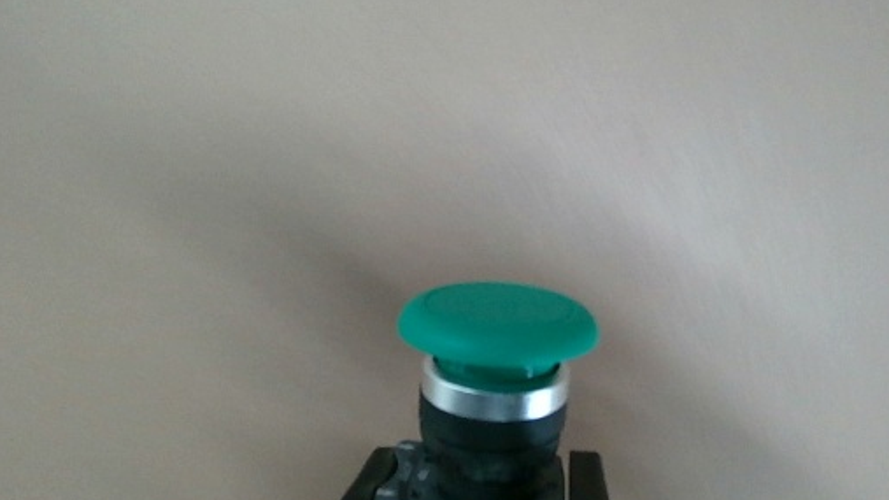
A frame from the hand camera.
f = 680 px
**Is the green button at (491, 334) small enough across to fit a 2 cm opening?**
no

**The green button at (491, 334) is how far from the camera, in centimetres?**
About 12.7 cm.

